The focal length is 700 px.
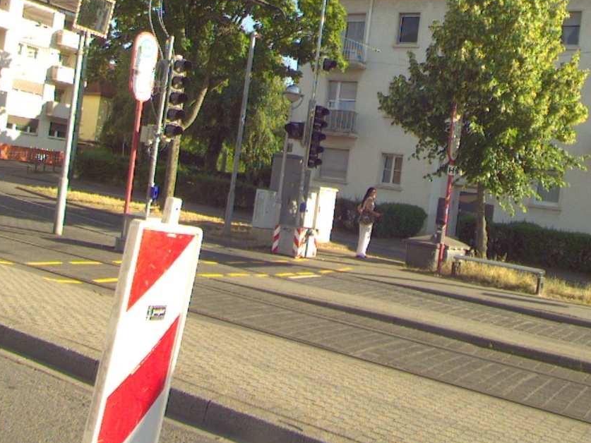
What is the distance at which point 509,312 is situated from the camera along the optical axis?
11841mm

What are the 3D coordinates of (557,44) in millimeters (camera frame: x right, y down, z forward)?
(5815, -3775, 15016)

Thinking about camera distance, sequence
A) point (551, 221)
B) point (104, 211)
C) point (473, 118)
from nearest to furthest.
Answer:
point (473, 118)
point (104, 211)
point (551, 221)

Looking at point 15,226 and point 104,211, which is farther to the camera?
point 104,211

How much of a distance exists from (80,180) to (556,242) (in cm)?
2168

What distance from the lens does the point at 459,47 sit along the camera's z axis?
14.8 m

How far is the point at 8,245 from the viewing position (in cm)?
1127

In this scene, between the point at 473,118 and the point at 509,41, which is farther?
the point at 473,118

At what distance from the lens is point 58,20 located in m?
55.3

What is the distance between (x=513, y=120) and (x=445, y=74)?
1.90 meters

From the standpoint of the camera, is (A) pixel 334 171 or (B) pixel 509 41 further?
(A) pixel 334 171

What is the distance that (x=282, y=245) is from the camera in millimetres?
15396

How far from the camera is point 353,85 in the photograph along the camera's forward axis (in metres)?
30.1

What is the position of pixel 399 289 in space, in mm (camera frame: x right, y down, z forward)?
(1910, 1182, 12738)

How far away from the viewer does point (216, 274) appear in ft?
36.5

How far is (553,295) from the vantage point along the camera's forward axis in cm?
1420

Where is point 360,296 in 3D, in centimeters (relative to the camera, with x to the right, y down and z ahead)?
(107, 116, 1133)

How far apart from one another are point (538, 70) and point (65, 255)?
32.0 feet

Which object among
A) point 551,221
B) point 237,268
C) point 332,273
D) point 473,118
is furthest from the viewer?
point 551,221

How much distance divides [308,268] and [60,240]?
476 cm

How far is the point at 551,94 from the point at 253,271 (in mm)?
7873

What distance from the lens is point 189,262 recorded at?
40.2 feet

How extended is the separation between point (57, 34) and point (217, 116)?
22889mm
